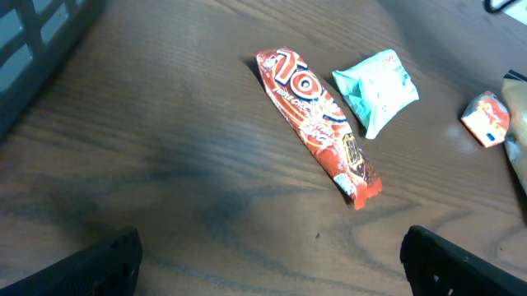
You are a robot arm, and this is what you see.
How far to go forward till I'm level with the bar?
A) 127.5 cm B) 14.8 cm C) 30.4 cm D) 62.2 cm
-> B) 14.8 cm
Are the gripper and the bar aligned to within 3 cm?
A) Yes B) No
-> B) No
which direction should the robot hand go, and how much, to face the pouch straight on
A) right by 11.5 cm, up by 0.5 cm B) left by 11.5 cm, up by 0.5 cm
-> A) right by 11.5 cm, up by 0.5 cm
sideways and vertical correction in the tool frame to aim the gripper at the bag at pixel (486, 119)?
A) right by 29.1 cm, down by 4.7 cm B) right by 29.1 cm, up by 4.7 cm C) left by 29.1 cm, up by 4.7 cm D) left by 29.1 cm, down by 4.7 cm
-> A) right by 29.1 cm, down by 4.7 cm
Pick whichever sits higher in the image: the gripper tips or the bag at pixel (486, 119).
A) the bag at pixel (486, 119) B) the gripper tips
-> A) the bag at pixel (486, 119)
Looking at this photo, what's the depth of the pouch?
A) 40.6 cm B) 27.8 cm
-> B) 27.8 cm
